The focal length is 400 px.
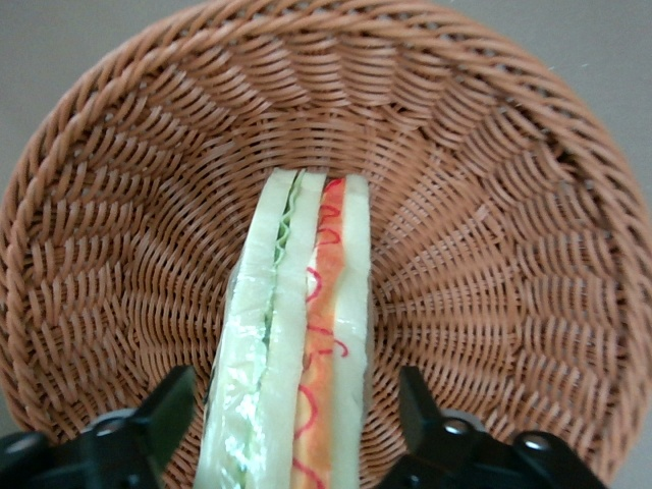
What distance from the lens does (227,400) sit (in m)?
0.121

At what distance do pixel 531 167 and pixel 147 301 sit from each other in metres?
0.206

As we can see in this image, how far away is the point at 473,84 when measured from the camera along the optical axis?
0.517ft

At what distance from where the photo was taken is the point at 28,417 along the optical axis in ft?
0.613

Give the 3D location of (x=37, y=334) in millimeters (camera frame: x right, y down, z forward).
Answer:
(-139, 41, 187)

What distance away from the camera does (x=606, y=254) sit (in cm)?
16.4

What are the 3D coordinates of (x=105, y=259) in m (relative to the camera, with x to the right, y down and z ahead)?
(-0.119, 0.005, 0.209)

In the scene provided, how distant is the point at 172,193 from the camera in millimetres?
209

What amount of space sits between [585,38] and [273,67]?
154 mm

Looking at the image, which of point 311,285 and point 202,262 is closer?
point 311,285

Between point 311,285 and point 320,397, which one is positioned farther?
point 311,285

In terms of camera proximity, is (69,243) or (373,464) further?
(373,464)

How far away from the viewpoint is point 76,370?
205 millimetres

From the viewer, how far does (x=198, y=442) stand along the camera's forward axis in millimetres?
233

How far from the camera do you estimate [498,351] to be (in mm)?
215

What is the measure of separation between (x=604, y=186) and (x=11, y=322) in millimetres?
259

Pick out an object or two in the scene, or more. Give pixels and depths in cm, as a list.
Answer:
- sandwich (307,305): 14.4 cm

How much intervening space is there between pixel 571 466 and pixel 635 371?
10.6cm
